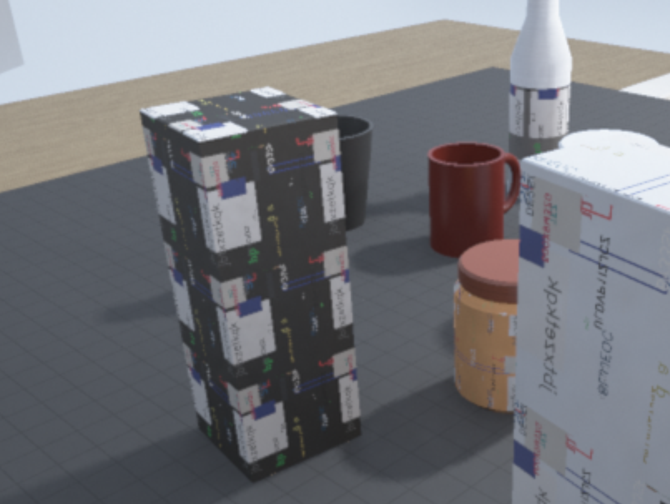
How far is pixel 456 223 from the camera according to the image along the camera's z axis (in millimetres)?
781

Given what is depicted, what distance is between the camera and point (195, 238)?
0.479 meters

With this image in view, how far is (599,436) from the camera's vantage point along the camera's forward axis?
344mm

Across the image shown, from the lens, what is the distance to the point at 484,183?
765mm

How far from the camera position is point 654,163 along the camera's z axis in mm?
331

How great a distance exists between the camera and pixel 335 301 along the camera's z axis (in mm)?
509

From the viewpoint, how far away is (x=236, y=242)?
0.464 metres

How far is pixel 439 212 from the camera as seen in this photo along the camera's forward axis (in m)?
0.787

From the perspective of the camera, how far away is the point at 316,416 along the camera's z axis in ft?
1.729
